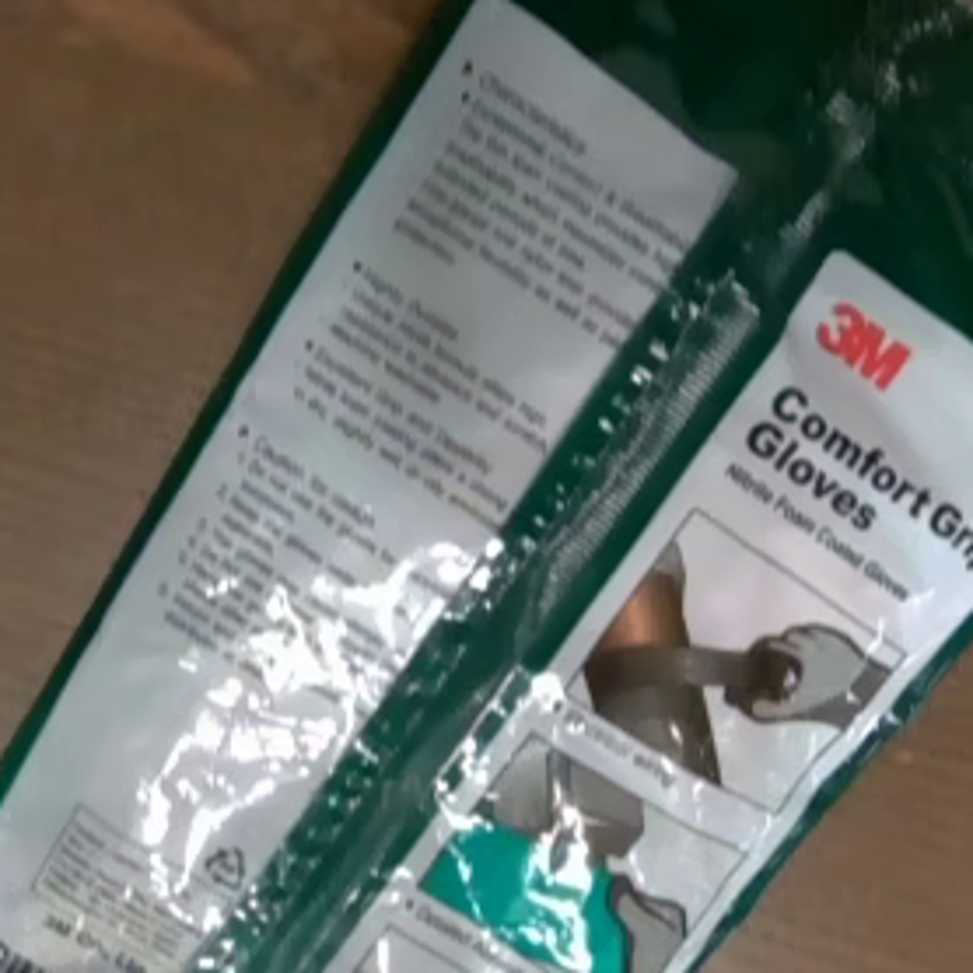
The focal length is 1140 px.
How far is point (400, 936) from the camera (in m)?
0.22
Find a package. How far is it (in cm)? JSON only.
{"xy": [782, 271], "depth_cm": 19.0}
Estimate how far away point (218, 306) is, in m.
0.20
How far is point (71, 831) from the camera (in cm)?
22.7
